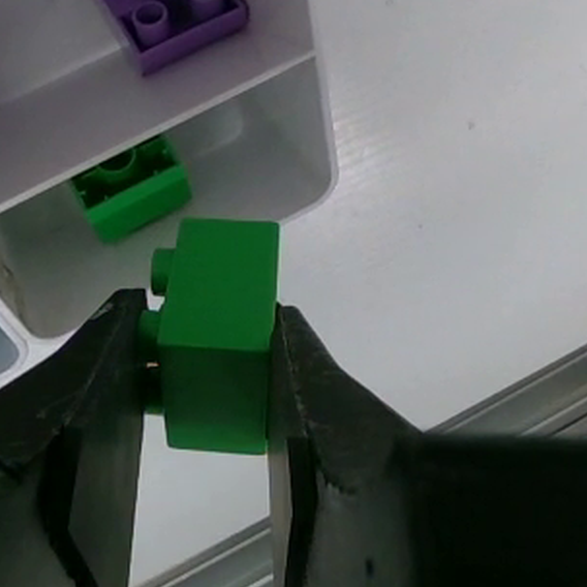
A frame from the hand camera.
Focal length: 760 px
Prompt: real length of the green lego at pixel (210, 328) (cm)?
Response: 4.2 cm, roughly.

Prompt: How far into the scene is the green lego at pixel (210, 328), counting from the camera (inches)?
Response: It's about 4.9 in away.

